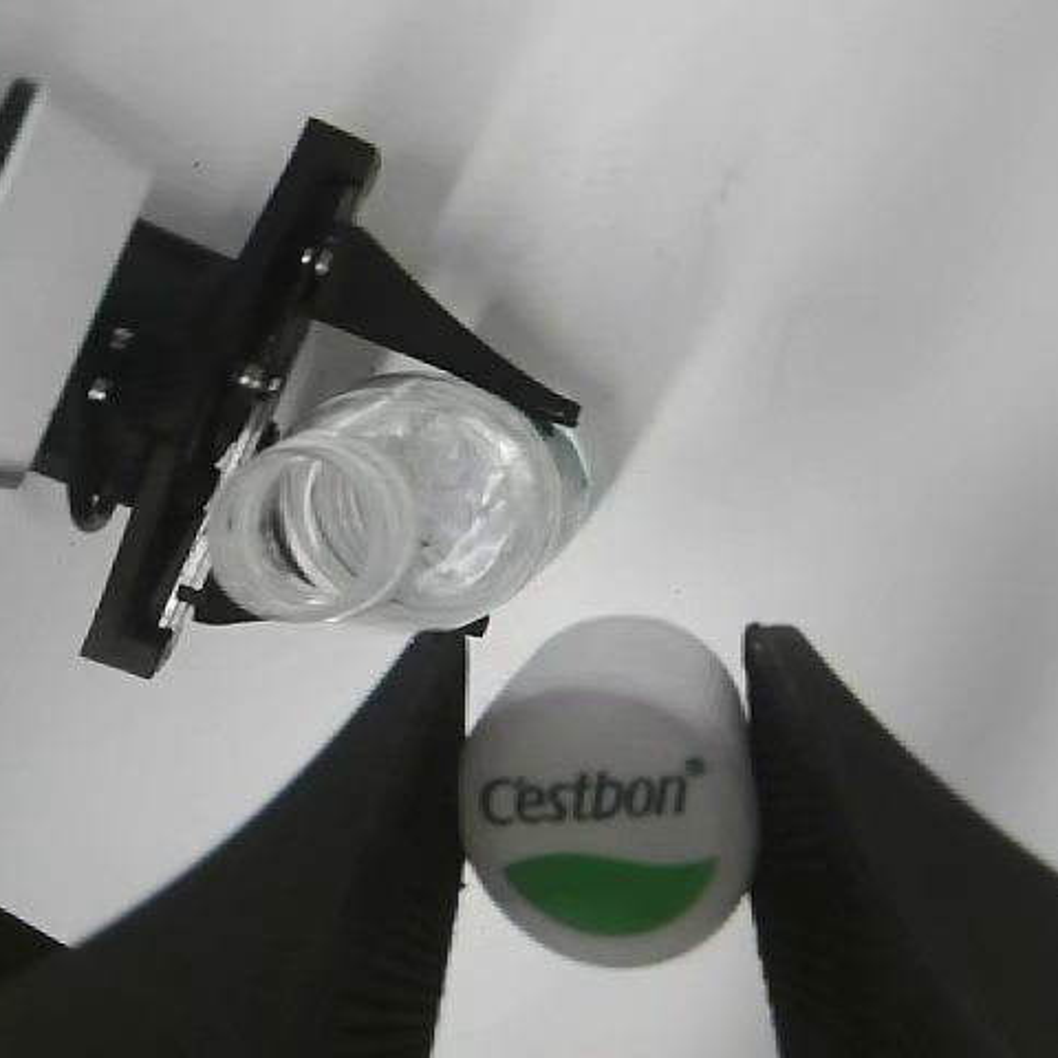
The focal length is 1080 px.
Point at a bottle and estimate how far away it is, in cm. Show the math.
Position in the image: (607, 803)
Opposite edges: (583, 624), (629, 966)
Span in pixels = √((629 − 583)² + (966 − 624)²) = 345 px
True span ≈ 3.3 cm
Distance = focal length × true span / span in pixels = 1080 × 3.3 / 345 = 10.3 cm
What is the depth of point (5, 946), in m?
0.379
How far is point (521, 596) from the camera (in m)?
0.343
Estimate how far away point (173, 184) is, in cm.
34.4
